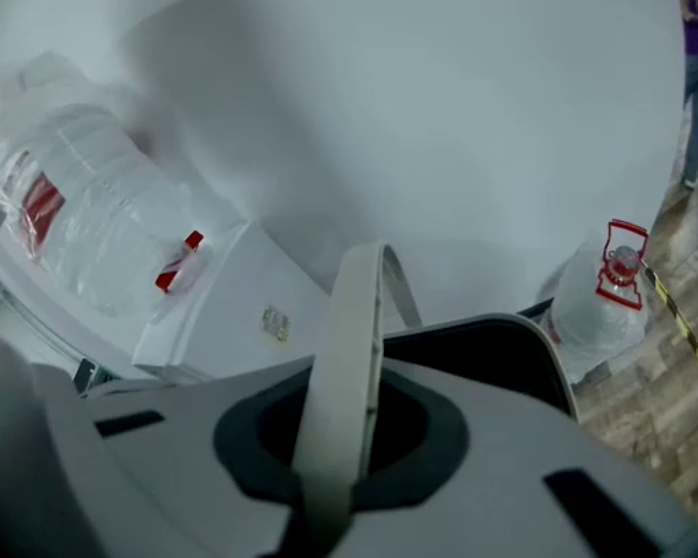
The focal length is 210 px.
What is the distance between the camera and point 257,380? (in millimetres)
81 millimetres
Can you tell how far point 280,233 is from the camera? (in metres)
0.395 metres
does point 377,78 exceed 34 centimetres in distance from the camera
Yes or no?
No
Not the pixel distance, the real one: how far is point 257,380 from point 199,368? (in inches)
8.0 inches
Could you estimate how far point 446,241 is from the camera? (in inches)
15.4 inches
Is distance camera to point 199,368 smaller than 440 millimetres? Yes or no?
Yes
